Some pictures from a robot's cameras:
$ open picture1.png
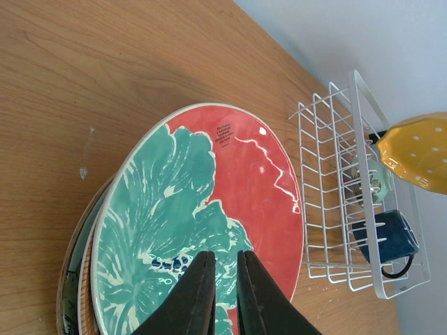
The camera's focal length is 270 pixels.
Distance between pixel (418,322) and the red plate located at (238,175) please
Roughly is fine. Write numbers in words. eighty-seven centimetres
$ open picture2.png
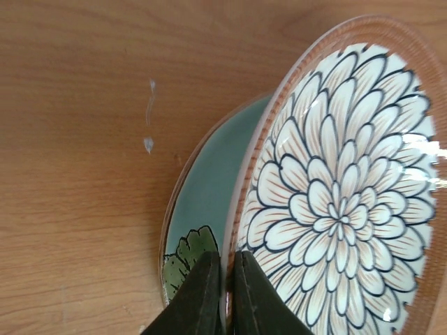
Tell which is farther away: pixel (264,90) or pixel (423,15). pixel (423,15)
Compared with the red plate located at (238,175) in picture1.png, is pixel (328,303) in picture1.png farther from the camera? yes
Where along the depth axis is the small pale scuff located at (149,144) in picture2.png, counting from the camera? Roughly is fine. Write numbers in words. sixteen centimetres
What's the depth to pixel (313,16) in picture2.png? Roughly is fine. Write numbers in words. nineteen centimetres
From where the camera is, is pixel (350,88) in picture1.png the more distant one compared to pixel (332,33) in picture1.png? no
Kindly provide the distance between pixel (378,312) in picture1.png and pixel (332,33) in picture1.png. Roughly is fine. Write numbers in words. sixty-four centimetres
